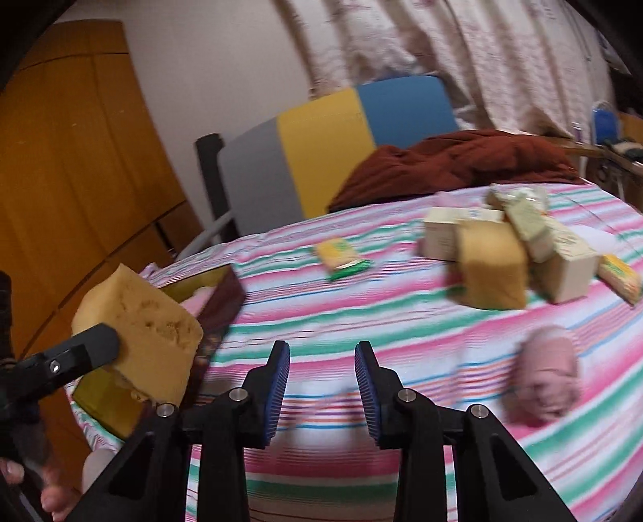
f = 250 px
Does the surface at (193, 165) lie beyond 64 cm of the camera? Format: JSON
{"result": true}
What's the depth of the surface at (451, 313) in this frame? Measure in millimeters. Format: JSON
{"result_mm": 206}
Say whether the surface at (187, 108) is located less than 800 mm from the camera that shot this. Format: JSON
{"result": false}
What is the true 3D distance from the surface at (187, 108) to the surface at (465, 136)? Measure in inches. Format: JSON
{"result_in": 59.8}
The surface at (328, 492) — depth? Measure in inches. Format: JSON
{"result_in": 4.5}
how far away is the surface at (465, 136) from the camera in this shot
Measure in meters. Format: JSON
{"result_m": 0.442}
